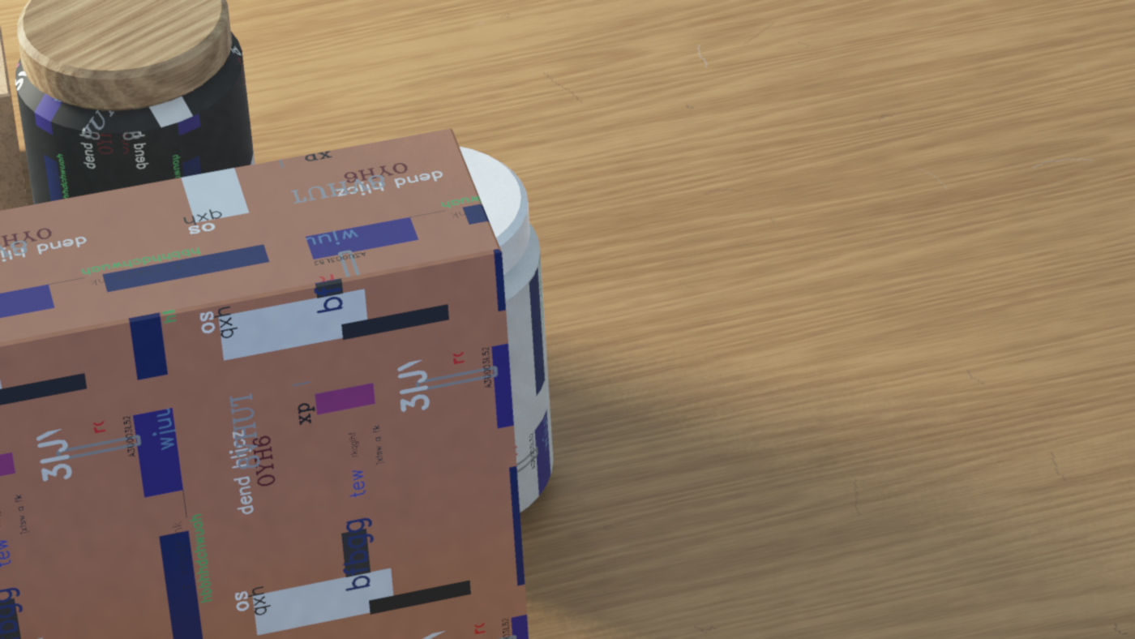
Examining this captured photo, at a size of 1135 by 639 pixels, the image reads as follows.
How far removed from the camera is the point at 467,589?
1.175 meters

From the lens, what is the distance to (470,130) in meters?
1.477

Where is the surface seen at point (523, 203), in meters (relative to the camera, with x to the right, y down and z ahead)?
(-0.013, -0.035, 1.261)

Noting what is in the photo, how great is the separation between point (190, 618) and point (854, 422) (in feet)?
0.894

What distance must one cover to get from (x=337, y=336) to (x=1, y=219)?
0.318ft

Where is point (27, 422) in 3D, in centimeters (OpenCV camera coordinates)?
(-14.0, 2.7, 110.2)

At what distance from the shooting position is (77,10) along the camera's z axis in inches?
52.07

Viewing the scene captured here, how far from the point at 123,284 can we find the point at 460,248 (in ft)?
0.289

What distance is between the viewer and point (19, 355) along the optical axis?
3.573 feet

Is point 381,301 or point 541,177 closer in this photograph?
point 381,301

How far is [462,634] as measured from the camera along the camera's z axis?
1.184m

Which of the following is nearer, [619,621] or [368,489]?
[368,489]

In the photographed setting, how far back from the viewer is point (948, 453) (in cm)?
132.8

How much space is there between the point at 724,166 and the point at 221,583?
35.8 cm

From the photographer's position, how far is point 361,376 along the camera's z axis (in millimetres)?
1121

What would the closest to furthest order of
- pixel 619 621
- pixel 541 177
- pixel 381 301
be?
pixel 381 301, pixel 619 621, pixel 541 177

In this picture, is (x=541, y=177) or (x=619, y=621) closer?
(x=619, y=621)

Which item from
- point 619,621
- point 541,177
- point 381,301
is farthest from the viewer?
point 541,177

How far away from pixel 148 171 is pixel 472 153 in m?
0.106

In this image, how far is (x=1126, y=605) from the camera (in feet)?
4.163

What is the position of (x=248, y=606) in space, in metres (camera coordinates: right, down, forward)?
(-0.087, 0.078, 1.159)

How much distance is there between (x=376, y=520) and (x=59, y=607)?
88mm

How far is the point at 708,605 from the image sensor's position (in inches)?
50.29
